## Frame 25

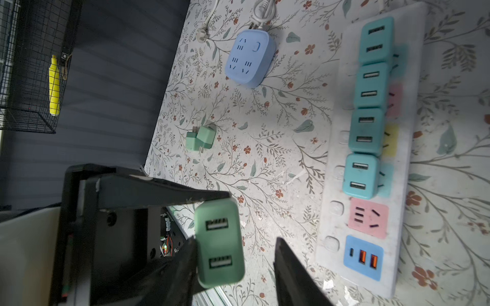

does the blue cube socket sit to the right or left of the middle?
right
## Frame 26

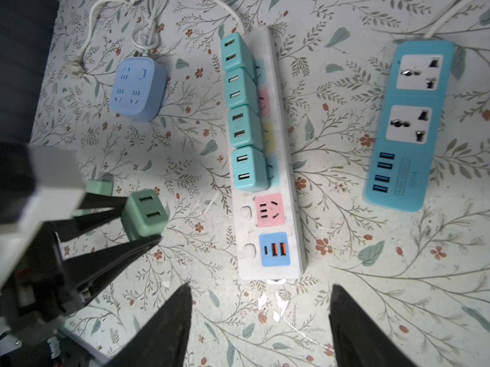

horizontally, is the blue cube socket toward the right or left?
left
